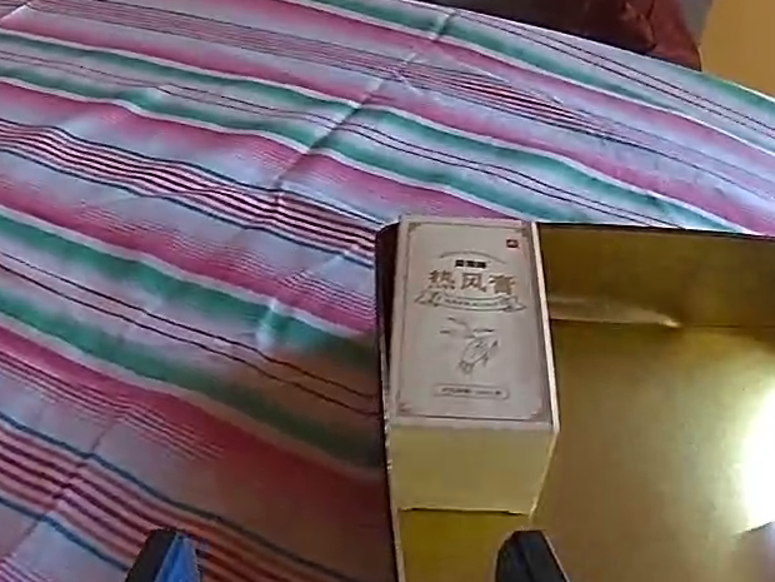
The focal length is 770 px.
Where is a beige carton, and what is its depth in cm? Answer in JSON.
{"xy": [469, 404], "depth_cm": 22.5}
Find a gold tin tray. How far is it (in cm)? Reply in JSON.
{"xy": [733, 381], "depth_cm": 31.0}
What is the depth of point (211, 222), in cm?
36.8
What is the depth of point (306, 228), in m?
0.368
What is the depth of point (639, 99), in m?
0.479
